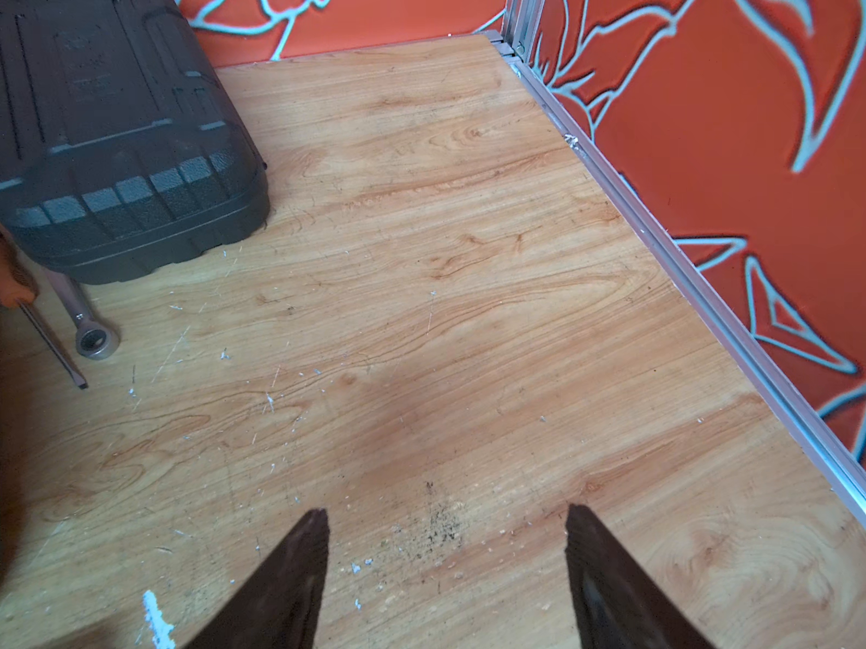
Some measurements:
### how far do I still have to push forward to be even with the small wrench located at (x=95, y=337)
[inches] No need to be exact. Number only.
5

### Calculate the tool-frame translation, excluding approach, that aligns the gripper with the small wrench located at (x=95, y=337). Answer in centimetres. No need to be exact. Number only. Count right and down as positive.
[-22, 2]

